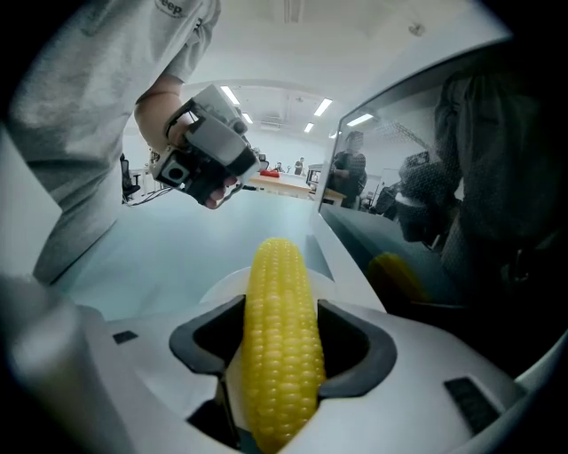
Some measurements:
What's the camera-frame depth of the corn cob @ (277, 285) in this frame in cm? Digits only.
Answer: 9.7
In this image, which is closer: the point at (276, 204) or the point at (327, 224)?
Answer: point at (327, 224)
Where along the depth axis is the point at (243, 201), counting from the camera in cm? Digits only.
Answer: 43.0
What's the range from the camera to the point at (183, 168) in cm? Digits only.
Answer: 13.1
